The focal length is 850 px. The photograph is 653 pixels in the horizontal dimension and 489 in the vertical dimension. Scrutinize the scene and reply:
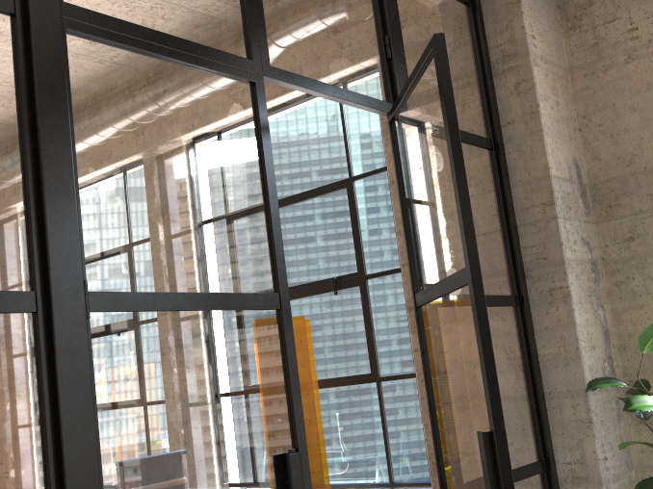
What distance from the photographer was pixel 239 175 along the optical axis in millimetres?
2674

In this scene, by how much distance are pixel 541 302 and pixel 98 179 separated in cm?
243

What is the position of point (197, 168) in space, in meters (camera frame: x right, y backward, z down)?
(-0.38, -2.54, -0.23)

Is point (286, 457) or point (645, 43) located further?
point (645, 43)

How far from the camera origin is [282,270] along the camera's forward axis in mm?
2729

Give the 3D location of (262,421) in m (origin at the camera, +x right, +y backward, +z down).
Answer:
(-0.19, -2.54, 0.53)

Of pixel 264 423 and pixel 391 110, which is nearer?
pixel 264 423

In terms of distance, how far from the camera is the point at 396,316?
5106 millimetres

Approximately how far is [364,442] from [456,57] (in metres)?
2.42

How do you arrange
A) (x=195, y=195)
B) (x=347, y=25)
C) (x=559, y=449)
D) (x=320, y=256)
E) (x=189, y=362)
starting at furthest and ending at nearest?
(x=320, y=256), (x=559, y=449), (x=347, y=25), (x=195, y=195), (x=189, y=362)

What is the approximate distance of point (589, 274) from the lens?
4.13 metres

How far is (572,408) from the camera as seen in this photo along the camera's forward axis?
389 cm

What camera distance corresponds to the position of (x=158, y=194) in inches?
94.1

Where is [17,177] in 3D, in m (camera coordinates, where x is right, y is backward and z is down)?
(-0.75, -2.05, -0.16)

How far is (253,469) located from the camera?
2.47 m

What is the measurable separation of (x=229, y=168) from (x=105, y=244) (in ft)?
1.86

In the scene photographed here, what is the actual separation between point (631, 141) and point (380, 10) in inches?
59.4

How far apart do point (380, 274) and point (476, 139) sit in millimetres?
1404

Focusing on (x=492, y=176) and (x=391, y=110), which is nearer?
(x=391, y=110)

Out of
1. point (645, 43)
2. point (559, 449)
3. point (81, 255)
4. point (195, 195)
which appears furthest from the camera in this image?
point (645, 43)

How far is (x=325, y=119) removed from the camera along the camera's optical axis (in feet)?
18.1

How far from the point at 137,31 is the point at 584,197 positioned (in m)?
2.61

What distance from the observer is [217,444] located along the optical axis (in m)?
2.38
